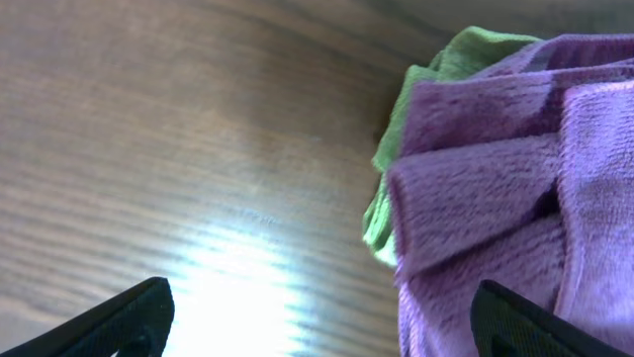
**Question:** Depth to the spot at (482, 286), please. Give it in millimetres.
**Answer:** 90 mm

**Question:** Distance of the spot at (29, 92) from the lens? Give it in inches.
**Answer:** 7.1 in

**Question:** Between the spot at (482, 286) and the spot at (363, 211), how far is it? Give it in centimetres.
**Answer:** 10.9 cm

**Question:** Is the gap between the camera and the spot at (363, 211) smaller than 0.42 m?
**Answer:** Yes

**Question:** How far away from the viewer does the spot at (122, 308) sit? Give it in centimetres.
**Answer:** 7.3 cm

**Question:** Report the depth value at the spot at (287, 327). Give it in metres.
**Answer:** 0.202 m

